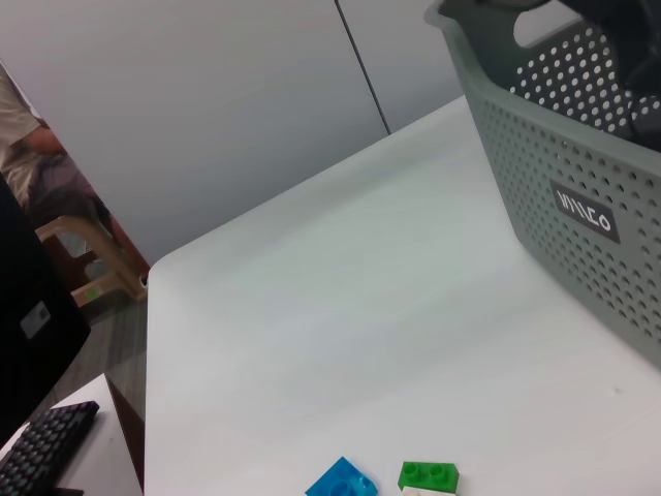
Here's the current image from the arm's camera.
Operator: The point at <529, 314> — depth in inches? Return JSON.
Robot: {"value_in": 16.8}
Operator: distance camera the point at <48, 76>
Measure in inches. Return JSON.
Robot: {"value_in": 29.4}
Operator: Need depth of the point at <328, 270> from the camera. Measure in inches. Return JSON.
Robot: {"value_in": 22.9}
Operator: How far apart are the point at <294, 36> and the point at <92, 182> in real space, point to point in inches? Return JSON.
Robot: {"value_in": 12.6}
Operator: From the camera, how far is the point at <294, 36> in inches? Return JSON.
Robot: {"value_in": 30.1}
